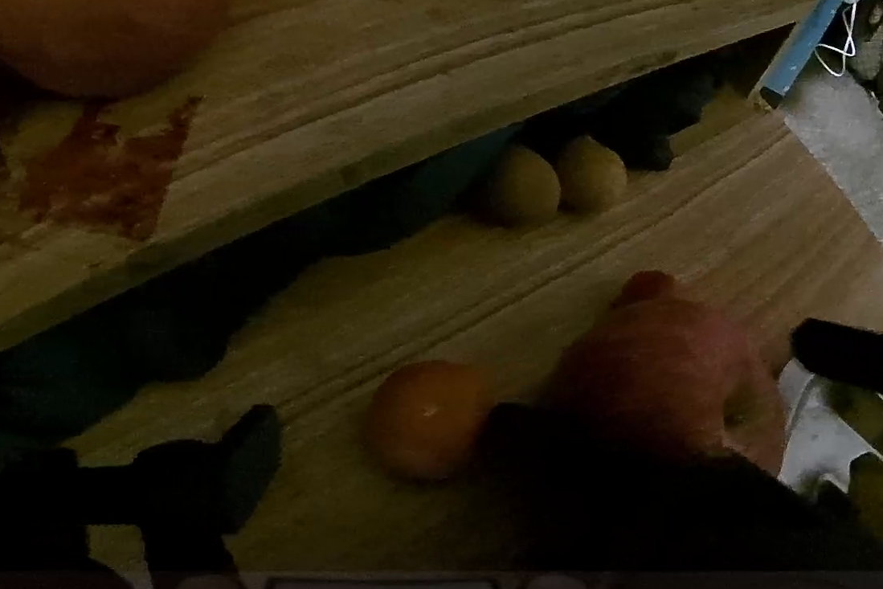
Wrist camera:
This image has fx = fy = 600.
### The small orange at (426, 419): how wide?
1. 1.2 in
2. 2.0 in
1

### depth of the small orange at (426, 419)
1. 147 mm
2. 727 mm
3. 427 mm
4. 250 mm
1

